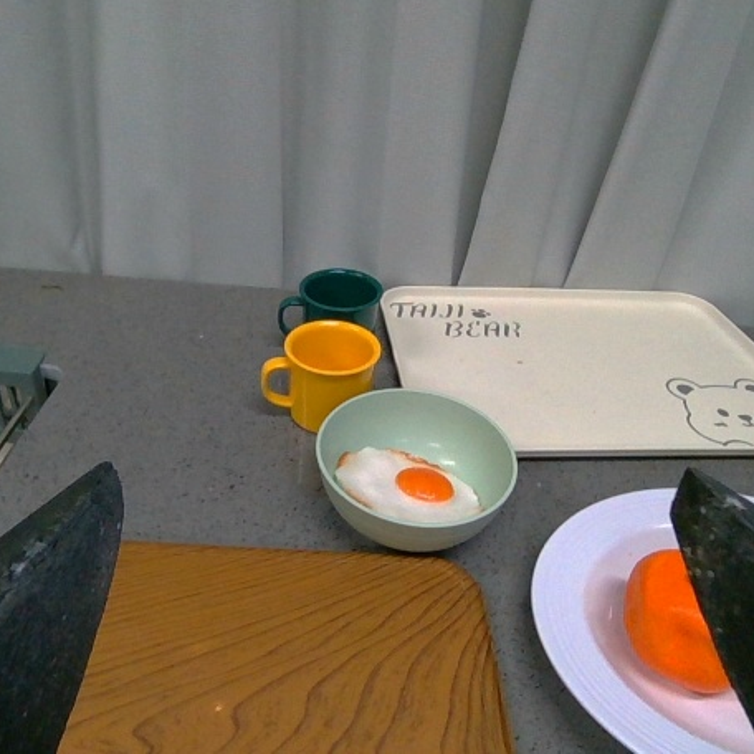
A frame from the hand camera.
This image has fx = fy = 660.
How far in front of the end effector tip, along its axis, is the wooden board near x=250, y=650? 16.1 cm
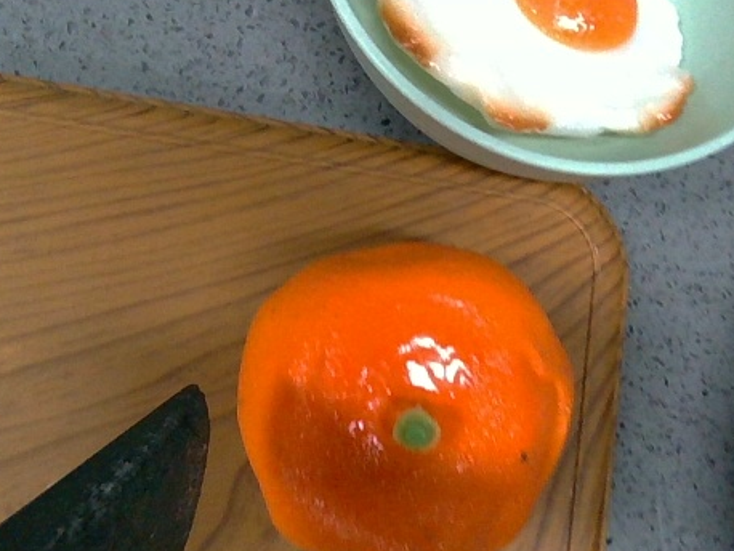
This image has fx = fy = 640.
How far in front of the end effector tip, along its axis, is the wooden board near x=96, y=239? 7.8 cm
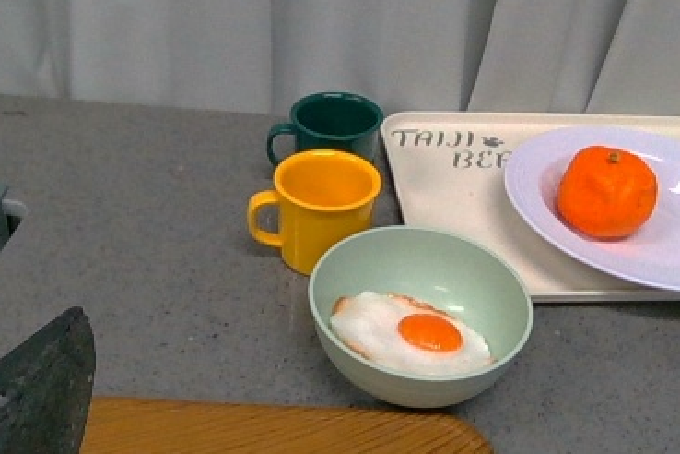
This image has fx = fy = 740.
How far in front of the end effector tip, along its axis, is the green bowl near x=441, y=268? 33.6 cm
